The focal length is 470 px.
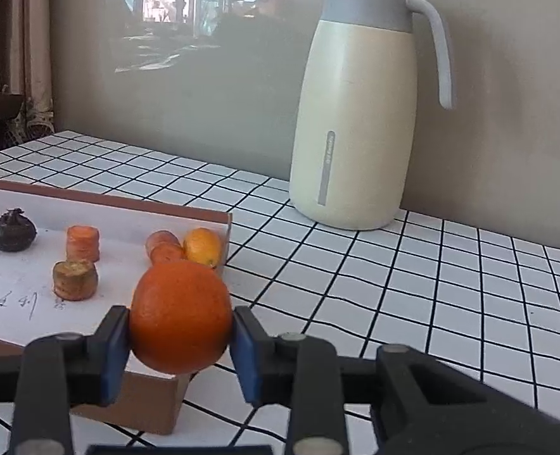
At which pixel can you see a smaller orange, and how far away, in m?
(181, 317), 0.126 m

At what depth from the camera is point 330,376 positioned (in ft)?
0.278

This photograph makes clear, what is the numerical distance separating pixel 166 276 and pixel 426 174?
0.526 metres

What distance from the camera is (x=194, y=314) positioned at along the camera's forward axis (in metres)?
0.127

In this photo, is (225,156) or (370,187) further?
(225,156)

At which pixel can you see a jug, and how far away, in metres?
(363, 105), 0.464 metres

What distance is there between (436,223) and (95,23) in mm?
611

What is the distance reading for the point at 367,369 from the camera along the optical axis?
9.4cm

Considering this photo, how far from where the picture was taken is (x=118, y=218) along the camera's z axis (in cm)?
41.0

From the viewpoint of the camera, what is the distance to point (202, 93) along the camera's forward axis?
675 millimetres

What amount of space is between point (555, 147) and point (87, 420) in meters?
0.584

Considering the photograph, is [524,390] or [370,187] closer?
[524,390]

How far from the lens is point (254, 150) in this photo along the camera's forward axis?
26.68 inches

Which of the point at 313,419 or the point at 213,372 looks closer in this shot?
the point at 313,419

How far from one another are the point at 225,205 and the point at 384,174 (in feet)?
0.601

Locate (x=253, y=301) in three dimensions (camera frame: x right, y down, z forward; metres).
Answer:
(-0.021, 0.059, 0.377)

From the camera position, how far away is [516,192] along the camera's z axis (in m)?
0.563

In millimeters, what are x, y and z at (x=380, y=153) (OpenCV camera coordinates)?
(107, -75, 484)

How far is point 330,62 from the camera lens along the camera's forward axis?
1.527ft
